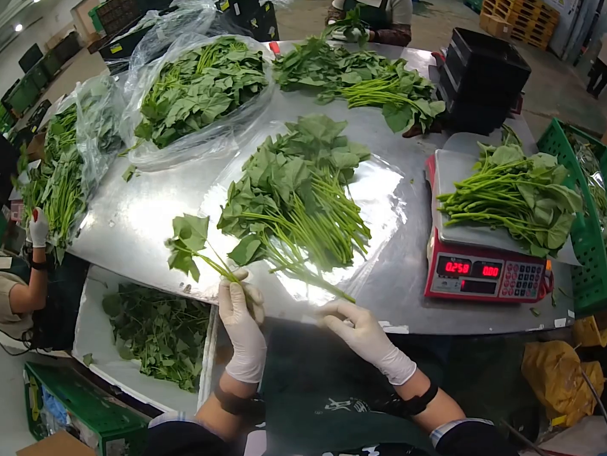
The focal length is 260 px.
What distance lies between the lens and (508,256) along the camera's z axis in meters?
0.411

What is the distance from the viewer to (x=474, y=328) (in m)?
0.436

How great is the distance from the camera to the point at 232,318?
0.356m

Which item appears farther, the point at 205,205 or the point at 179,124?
the point at 179,124

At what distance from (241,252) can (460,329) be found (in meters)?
0.496

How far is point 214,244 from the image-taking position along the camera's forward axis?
580mm

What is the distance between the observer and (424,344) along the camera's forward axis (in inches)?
21.39

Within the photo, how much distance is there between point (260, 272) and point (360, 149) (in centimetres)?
37.9

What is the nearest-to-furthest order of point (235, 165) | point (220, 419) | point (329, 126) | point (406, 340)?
point (220, 419)
point (406, 340)
point (329, 126)
point (235, 165)

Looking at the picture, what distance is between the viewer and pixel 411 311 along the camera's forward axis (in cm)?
47.0

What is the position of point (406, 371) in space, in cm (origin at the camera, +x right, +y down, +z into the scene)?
(15.7, 22.4, 34.0)

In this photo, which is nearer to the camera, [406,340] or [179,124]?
[406,340]

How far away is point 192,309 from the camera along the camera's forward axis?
0.974 meters

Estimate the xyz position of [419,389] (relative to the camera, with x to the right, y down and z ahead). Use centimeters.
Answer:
(18.5, 26.5, 33.6)

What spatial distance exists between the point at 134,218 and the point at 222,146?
0.333 meters

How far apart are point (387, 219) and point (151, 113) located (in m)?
0.739

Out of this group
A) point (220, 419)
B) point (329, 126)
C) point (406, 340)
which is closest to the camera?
point (220, 419)

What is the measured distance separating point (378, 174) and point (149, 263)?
61.3cm

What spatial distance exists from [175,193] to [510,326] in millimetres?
909

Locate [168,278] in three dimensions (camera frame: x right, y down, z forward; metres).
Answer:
(-0.328, 0.122, 0.568)

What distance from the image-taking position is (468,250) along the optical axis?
0.427 m

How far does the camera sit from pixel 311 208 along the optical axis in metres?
0.520

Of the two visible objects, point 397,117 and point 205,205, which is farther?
point 397,117
